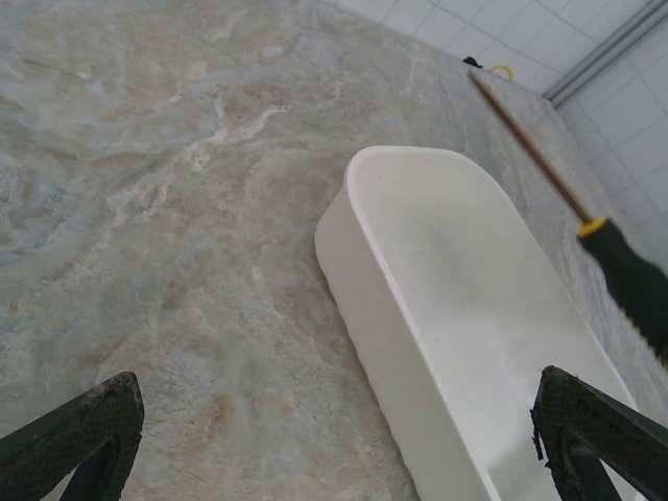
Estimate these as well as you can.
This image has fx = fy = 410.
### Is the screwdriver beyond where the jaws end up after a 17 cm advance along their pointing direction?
No

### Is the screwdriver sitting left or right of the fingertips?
Right

